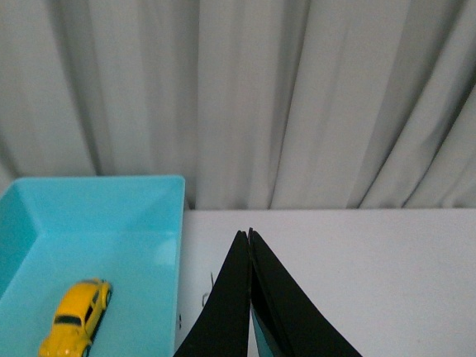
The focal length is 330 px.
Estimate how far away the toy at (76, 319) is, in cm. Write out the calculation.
Physical size ~ 4.8 cm
Edges: (55, 312), (95, 327)
Apparent size = sqrt((95 - 55)**2 + (327 - 312)**2) = 43 px
Distance = focal length * physical size / apparent size = 330 * 4.8 / 43 = 36.8 cm
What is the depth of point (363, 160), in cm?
49.9
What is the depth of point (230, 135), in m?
0.48
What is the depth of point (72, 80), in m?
0.42
